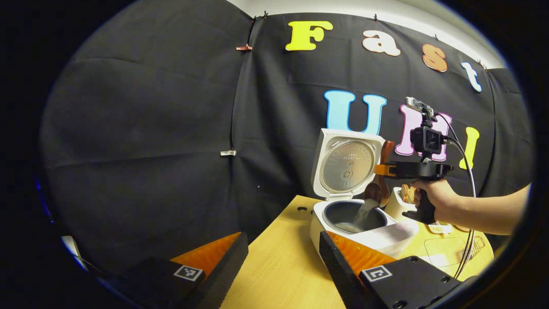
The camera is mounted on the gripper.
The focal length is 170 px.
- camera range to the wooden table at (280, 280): 31.0 centimeters
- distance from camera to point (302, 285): 29.0 centimeters
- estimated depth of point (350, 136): 42.8 centimeters
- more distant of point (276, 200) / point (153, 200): point (276, 200)
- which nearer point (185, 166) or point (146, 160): point (146, 160)
